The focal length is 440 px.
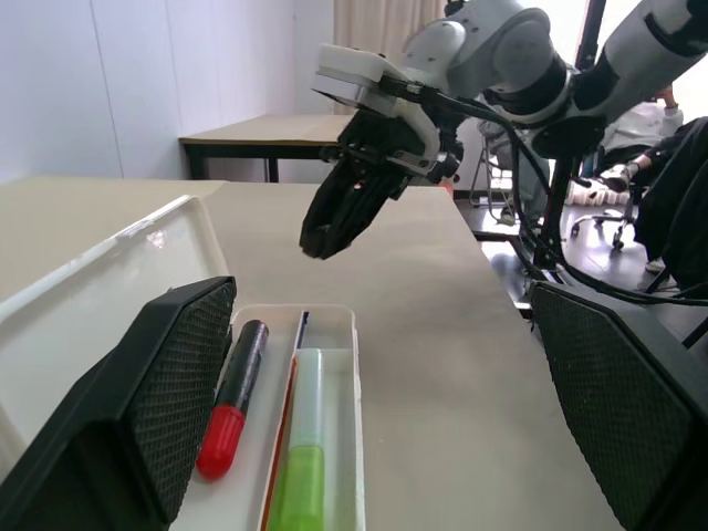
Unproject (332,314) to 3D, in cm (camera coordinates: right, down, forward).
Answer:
(-1.6, 3.6, 33.0)

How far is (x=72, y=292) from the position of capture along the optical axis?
0.171m

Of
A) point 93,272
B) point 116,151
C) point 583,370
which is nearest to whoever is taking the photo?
point 583,370

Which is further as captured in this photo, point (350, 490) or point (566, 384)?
point (350, 490)

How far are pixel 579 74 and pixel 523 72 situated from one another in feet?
0.244

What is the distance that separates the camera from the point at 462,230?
0.573 metres

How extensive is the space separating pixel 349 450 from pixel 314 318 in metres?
0.123

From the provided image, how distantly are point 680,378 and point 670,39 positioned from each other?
14.11 inches

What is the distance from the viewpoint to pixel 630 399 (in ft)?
0.219

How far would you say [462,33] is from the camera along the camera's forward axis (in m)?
0.288

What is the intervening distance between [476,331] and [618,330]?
0.896ft

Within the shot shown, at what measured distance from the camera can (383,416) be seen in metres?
0.250

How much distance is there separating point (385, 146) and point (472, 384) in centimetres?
16.2

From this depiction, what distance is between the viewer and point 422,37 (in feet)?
0.964

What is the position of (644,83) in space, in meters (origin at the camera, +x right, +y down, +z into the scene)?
(0.226, -0.144, 0.336)

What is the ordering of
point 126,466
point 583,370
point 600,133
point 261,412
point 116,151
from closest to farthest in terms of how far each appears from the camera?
1. point 126,466
2. point 583,370
3. point 261,412
4. point 600,133
5. point 116,151

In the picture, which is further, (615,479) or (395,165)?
(395,165)

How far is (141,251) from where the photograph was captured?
0.221 m

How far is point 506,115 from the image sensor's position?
0.370 m

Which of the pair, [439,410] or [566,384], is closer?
[566,384]

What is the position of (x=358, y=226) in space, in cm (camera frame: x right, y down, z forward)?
(0.3, -2.9, 30.6)

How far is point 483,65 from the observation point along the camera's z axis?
0.991 feet
